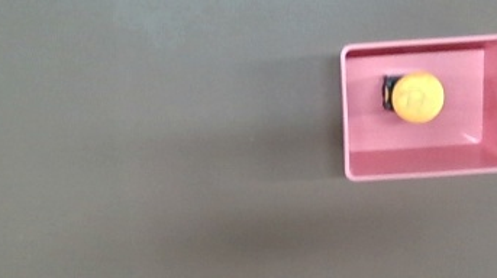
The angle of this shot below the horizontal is 80°.
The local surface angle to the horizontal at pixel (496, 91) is 86°.
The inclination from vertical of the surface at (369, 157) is 8°.
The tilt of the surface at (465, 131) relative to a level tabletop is 1°.
